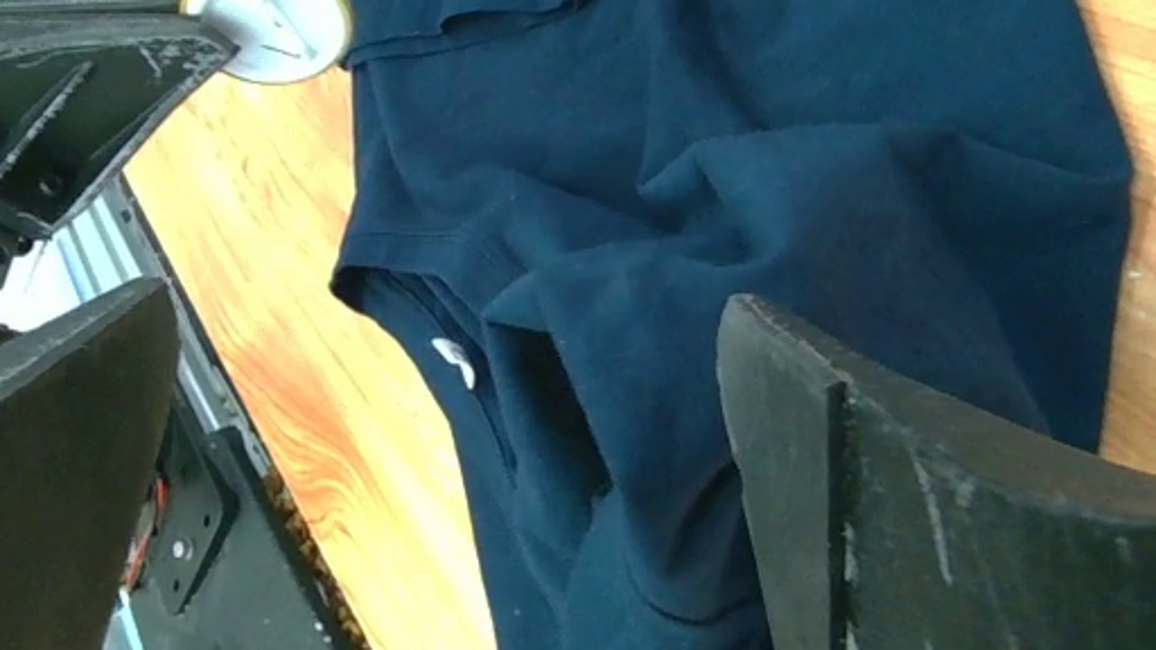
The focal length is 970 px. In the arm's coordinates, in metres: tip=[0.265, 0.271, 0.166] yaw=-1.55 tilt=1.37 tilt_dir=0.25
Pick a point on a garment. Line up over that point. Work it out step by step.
Garment: pixel (728, 80)
Spot straight below the gripper: (581, 336)
Error right in the picture ~ -0.031 m, after correcting for the viewing angle (in raw pixels, the point is right of the landing spot)
Error up in the picture ~ 0.103 m
Picture right, in the arm's axes = (cos(yaw), sin(yaw)) = (cos(-1.55), sin(-1.55)) = (0.021, -1.000)
Picture up, in the arm's axes = (-sin(yaw), cos(yaw)) = (1.000, 0.021)
Move = error right * picture right + error up * picture up = -0.031 * (0.021, -1.000) + 0.103 * (1.000, 0.021) = (0.102, 0.033) m
New position = tip + move = (0.265, 0.271) + (0.102, 0.033) = (0.367, 0.304) m
Distance to move = sqrt(0.102**2 + 0.033**2) = 0.107 m
Lined up to begin with (within 0.02 m)? 0.107 >= 0.02, so no
